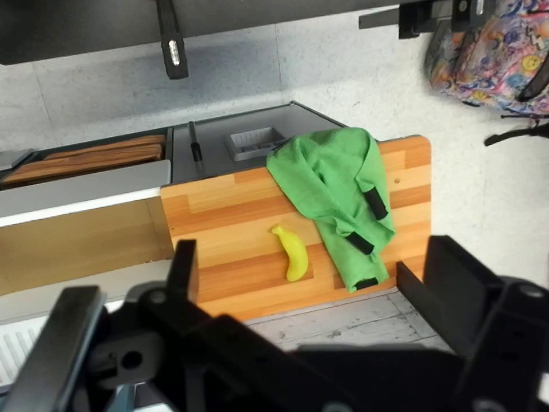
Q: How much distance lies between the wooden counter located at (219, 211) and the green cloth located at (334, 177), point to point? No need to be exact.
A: 7 inches.
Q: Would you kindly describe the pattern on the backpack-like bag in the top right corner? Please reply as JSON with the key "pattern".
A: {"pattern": "busy multicoloured print"}
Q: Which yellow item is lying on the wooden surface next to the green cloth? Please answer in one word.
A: Banana
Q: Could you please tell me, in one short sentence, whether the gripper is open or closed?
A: The gripper is open.
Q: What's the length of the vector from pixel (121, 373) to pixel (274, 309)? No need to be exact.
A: 23 inches.
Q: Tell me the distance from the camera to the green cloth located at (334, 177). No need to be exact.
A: 23 inches.
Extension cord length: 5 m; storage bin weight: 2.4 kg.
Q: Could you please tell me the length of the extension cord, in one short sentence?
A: The extension cord is 5 m long.
